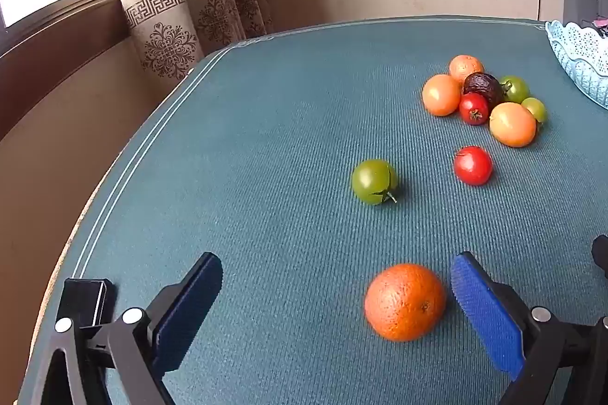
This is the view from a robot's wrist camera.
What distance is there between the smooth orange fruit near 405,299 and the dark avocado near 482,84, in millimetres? Looks like 200 mm.
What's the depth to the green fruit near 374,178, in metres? Depth: 0.177 m.
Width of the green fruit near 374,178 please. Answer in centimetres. It's about 2.9 cm across.
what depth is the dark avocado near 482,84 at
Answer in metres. The camera is 0.220 m from the dark avocado near 482,84.
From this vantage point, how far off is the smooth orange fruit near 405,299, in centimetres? Approximately 11.3 cm.
